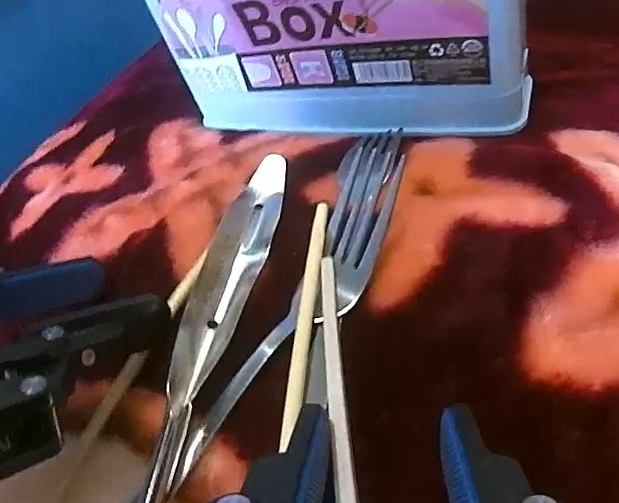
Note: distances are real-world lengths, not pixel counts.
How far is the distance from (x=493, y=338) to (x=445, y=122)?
0.395 ft

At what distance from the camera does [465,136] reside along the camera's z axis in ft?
0.68

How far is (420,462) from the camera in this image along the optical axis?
0.12 metres

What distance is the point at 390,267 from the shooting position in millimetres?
161

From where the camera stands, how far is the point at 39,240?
247 mm

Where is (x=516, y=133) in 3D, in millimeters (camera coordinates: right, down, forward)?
(92, -56, 199)

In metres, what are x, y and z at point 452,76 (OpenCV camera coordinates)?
(0.060, -0.078, 0.194)

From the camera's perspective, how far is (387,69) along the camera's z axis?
203 mm

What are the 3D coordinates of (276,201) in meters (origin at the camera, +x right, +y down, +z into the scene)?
(-0.014, -0.020, 0.195)

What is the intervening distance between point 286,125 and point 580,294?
0.17 m

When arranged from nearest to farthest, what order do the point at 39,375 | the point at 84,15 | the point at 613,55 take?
the point at 39,375 → the point at 613,55 → the point at 84,15

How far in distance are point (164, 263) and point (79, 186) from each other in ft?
0.41

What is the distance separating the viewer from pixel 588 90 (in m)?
0.21

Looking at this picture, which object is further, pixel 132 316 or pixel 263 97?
pixel 263 97

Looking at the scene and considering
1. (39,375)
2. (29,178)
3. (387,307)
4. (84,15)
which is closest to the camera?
(39,375)

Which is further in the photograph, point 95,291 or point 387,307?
point 95,291

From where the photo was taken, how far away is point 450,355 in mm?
132

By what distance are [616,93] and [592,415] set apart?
18.4 cm

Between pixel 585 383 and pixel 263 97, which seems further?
pixel 263 97

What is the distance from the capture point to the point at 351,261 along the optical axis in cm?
16.3

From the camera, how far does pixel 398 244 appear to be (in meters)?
0.17

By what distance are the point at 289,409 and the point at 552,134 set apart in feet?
0.54

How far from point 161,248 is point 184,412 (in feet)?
0.28
